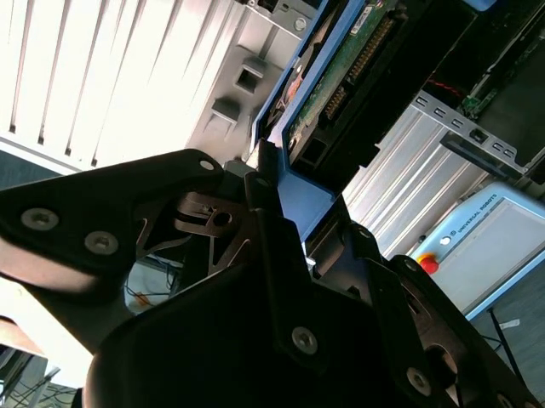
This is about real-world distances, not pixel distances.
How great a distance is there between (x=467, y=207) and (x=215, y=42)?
1.463ft

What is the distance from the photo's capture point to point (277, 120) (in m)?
0.201

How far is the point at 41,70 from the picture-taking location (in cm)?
45.1

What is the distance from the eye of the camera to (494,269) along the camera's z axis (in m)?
0.613

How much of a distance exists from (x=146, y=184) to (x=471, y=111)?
507mm

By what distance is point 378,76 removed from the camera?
117mm

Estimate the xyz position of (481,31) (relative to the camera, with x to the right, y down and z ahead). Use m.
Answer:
(0.256, -0.209, 0.406)

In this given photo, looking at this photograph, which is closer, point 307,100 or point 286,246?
point 286,246

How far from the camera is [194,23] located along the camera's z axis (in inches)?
16.67

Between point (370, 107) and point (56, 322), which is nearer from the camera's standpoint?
point (56, 322)

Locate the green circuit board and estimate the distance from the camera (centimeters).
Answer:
(355, 49), 12.5 centimeters

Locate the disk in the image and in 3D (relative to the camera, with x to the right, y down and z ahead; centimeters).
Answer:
(334, 88), at (2.4, -4.3, 12.9)

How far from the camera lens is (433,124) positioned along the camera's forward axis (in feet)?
1.624

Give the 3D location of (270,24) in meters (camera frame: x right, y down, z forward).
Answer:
(-0.001, -0.226, 0.424)

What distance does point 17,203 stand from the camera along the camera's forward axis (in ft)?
0.222

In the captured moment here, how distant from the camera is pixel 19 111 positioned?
48.0 cm

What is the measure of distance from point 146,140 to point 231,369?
0.496 m

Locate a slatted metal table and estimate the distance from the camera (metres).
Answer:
[86, 76], 0.456 metres

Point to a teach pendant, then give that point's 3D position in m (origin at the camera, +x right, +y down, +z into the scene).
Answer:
(489, 229), at (0.363, 0.047, 0.557)

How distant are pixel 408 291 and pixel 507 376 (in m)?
0.033

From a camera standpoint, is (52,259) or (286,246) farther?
(286,246)

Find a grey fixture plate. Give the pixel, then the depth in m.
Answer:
(243, 64), 0.410 m
